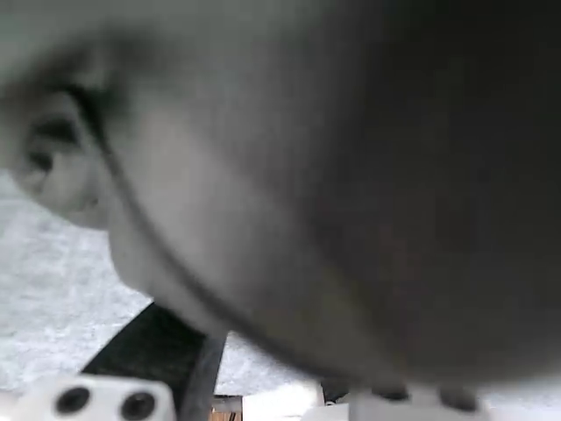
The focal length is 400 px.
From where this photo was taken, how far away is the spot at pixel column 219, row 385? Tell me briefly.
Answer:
Along the camera's viewing axis, the spot at pixel column 219, row 385 is 21.8 centimeters out.
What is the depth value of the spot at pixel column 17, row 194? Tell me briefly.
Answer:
The z-distance from the camera to the spot at pixel column 17, row 194 is 10.2 centimeters.
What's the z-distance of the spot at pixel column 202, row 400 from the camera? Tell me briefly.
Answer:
The spot at pixel column 202, row 400 lies at roughly 8.7 centimeters from the camera.
